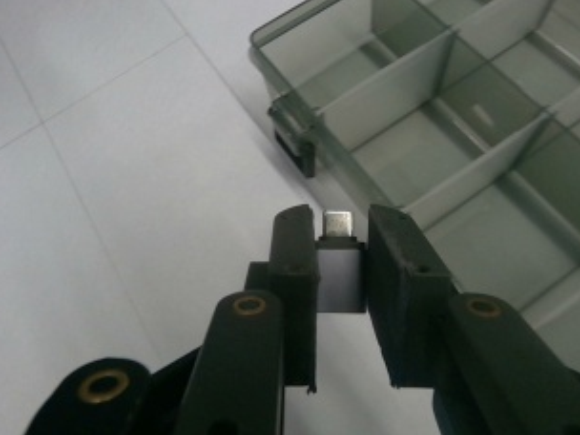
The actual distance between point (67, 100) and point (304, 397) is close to 19.7 cm.
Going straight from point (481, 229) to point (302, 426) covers 10.5 cm.
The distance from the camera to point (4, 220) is 20.8 cm.
